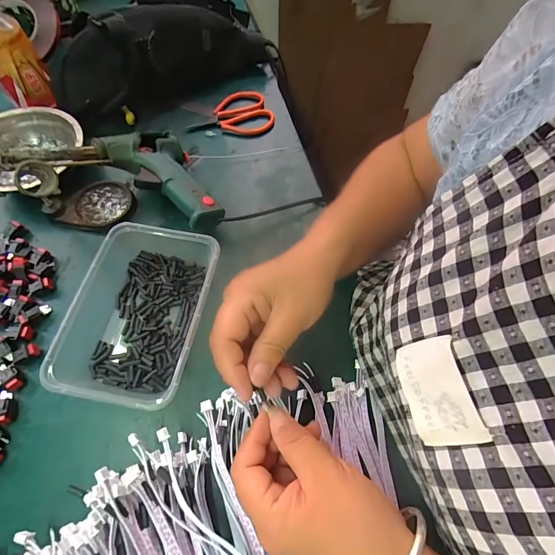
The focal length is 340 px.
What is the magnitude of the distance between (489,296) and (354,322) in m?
0.150

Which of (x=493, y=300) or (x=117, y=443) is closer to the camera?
(x=493, y=300)

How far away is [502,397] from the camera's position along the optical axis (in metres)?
0.176

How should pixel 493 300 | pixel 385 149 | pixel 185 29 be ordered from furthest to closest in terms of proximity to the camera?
pixel 185 29, pixel 385 149, pixel 493 300

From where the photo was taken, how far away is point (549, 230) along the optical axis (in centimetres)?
16.6

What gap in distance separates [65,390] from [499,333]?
302 millimetres

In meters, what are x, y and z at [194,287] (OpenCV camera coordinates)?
(-0.085, 0.010, 0.346)

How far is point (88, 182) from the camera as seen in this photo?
1.309 feet

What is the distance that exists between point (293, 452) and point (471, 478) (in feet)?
0.316

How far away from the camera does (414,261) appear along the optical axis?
0.756 ft

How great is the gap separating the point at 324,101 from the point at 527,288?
0.744 m

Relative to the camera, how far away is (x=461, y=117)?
0.779 feet

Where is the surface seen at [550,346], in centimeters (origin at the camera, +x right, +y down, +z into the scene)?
(13.1, 3.3, 16.3)

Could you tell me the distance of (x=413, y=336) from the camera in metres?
0.214

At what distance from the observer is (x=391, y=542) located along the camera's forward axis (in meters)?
0.178

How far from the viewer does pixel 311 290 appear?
0.237 metres

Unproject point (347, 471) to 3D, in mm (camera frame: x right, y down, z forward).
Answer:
(41, 116, 202)

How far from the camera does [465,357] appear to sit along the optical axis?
0.188 metres

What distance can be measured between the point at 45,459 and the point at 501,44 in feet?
1.475

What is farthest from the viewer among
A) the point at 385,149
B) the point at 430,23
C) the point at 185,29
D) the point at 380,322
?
the point at 430,23

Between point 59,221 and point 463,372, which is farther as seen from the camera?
point 59,221

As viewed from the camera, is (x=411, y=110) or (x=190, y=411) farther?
(x=411, y=110)

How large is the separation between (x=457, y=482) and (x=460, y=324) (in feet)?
0.277
